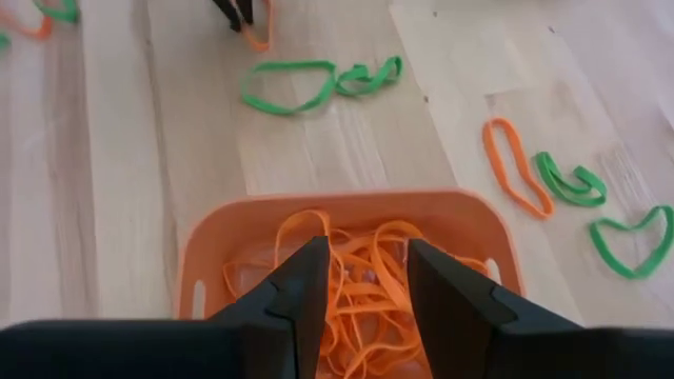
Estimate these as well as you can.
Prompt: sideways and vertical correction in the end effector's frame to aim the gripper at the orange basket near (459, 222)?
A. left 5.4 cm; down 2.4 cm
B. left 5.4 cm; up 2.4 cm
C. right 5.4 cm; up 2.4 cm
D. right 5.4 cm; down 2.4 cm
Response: D

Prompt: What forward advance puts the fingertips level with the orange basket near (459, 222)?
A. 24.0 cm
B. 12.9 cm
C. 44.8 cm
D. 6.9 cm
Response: D

